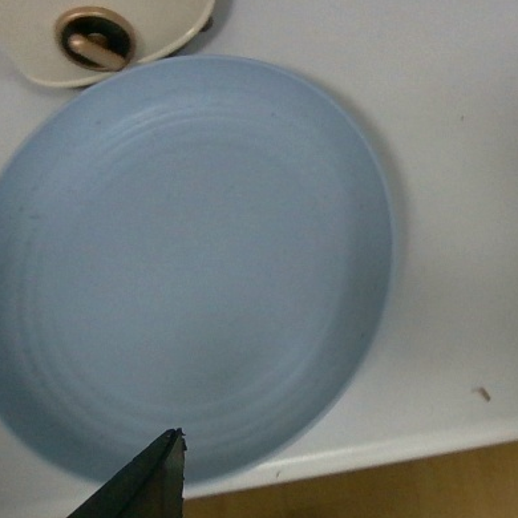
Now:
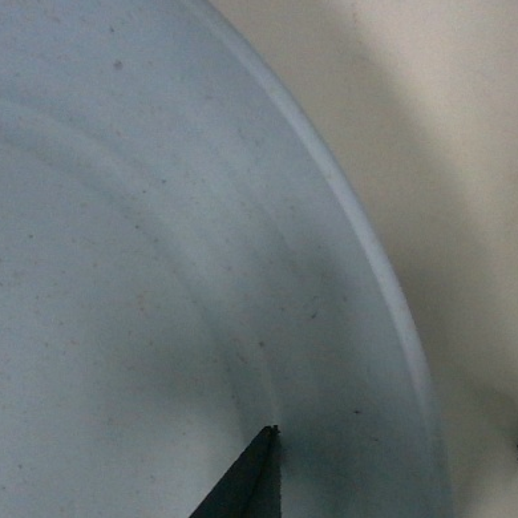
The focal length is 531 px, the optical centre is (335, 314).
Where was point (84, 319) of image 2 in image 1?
[264, 209]
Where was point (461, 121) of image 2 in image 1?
[397, 135]
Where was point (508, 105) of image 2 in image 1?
[413, 129]
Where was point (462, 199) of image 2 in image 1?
[401, 158]
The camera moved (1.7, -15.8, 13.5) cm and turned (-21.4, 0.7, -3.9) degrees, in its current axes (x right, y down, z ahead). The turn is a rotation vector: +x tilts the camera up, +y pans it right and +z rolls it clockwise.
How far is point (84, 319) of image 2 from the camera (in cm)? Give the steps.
In image 1: (264, 209)
Lens distortion: small
Without the rotation = (264, 209) rotated by (21.4, -0.7, 3.9) degrees = (261, -32)
Disparity in y = -32 - 319 = -351 px
Pixels from centre = -32 - 314 = -346 px
Depth = (focal length × move down - pixels from centre × move ahead) / disparity = (531 × (-15.8) - (-346) × 13.5) / (-351) = (-8389.8 - (-4671)) / (-351) = -3718.8 / (-351) = 10.6 cm
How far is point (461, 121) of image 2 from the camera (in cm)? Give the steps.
In image 1: (397, 135)
Lens distortion: small
Without the rotation = (397, 135) rotated by (21.4, -0.7, 3.9) degrees = (427, -125)
Disparity in y = -125 - 121 = -246 px
Pixels from centre = -125 - 314 = -439 px
Depth = (focal length × move down - pixels from centre × move ahead) / disparity = (531 × (-15.8) - (-439) × 13.5) / (-246) = (-8389.8 - (-5926.5)) / (-246) = -2463.3 / (-246) = 10.0 cm
